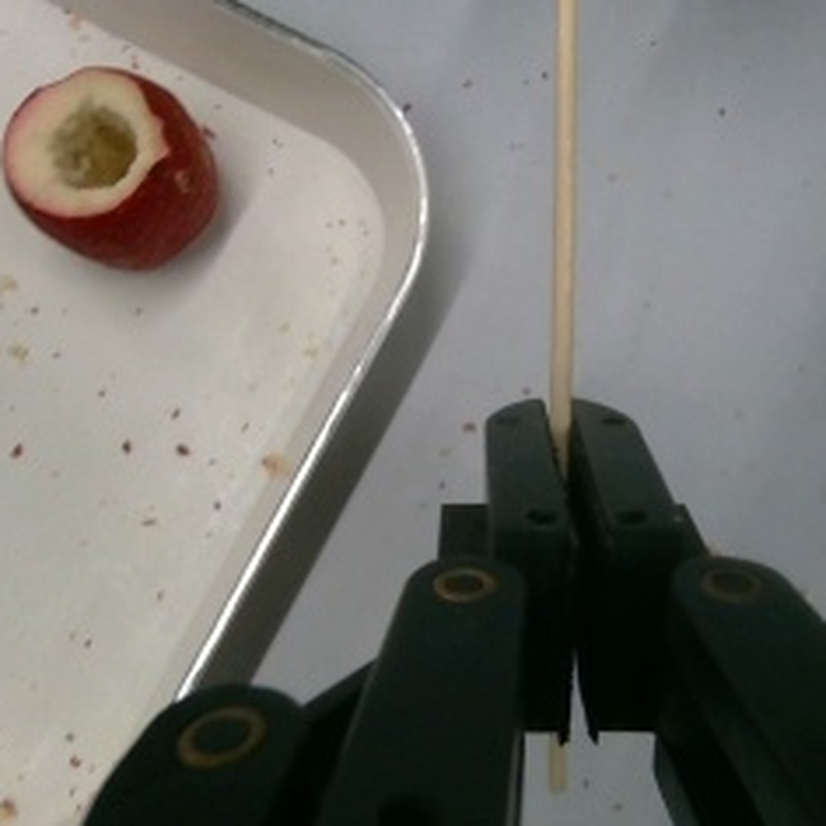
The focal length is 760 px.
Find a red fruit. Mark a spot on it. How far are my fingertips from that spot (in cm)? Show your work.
Where the fingertips would meet: pixel (541, 470), depth ≈ 11.4 cm
Red fruit: pixel (106, 159), depth ≈ 12.3 cm
Forward = object depth - fingertip depth = 12.3 - 11.4 = 0.9 cm
Right of the fingertips ≈ -7.0 cm
Down from the fingertips ≈ -5.0 cm
Total distance = √(forward² + right² + down²) = √(0.9² + (-7.0)² + (-5.0)²) = 8.6 cm
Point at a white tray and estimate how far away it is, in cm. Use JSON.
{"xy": [26, 463], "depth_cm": 13.0}
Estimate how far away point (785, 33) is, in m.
0.14
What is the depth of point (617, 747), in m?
0.12
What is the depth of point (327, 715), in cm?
6.4
